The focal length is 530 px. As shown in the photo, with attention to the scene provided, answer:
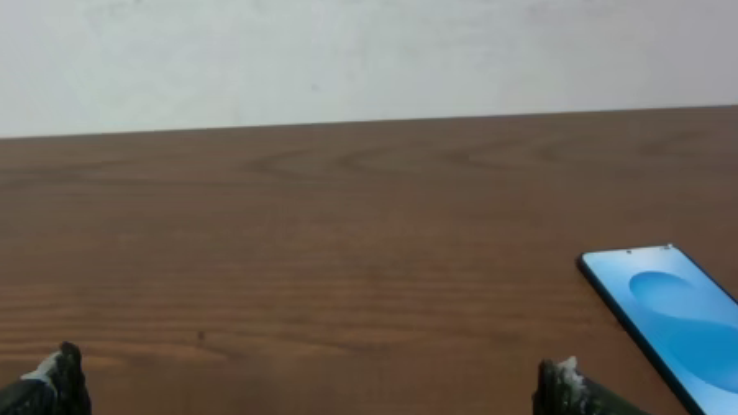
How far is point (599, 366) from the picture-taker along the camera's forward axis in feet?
1.049

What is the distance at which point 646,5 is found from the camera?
60.0cm

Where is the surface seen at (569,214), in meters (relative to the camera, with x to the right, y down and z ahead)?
(0.165, 0.005, 0.460)

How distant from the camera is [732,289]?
383 mm

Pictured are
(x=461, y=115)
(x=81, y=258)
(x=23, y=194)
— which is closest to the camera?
(x=81, y=258)

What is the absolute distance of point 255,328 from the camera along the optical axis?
33.4 cm

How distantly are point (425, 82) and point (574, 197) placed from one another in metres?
0.213

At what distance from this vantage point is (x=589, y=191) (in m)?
0.493

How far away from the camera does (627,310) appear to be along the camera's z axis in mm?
350

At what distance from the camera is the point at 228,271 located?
0.382 meters

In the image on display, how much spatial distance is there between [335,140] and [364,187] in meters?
0.108

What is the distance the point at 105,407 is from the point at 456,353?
20.2 cm

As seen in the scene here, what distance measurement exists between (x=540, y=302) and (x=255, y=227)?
0.222 m

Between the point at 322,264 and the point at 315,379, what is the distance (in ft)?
0.345

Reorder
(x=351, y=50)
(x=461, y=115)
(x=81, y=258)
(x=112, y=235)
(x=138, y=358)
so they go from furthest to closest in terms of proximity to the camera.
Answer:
(x=461, y=115) > (x=351, y=50) > (x=112, y=235) > (x=81, y=258) > (x=138, y=358)

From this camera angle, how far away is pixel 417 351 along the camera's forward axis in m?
0.323

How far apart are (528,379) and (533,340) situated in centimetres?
3.2

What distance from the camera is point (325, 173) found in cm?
51.1

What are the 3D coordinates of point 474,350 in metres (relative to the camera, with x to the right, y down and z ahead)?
(0.062, 0.085, 0.327)

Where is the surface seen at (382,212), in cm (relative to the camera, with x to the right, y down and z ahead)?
(1.0, 0.4, 45.6)

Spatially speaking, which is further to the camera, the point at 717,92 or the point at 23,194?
the point at 717,92

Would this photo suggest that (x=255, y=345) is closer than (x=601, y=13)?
Yes

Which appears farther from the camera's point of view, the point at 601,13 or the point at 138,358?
the point at 601,13
